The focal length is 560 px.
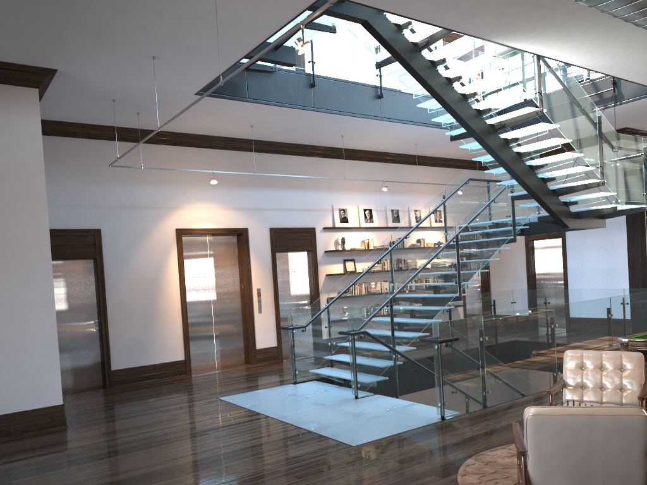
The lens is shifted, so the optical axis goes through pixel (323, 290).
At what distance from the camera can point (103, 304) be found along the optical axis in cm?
944

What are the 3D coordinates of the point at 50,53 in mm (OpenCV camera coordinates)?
(-3089, -2680, 6333)

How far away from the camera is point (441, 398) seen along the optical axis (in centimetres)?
627

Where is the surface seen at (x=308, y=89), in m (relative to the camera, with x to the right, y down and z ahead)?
(-0.25, -3.27, 9.15)

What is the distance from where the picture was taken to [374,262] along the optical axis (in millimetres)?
9697

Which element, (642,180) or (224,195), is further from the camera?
(224,195)

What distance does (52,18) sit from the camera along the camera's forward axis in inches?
217

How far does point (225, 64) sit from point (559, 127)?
15.1ft

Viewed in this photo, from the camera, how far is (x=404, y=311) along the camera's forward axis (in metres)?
8.18

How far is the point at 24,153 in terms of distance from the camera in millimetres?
6775

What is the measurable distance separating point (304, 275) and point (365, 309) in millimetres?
2674

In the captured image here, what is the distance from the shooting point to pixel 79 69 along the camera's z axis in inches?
270

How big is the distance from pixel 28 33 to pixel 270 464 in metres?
5.02

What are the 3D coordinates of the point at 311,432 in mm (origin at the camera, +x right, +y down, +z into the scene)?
(-127, 1550, 6090)

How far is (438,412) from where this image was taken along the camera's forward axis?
6.32 meters

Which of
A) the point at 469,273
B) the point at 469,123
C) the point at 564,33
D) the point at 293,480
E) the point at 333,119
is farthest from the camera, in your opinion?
the point at 333,119

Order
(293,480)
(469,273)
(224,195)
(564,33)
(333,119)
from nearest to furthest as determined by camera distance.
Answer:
(293,480) < (564,33) < (469,273) < (333,119) < (224,195)

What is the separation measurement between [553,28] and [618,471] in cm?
533

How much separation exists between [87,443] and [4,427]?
47.0 inches

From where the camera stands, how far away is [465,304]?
11251 mm

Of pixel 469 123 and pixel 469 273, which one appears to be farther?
pixel 469 273

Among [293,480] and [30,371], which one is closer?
[293,480]

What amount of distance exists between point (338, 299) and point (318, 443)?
3.94 meters
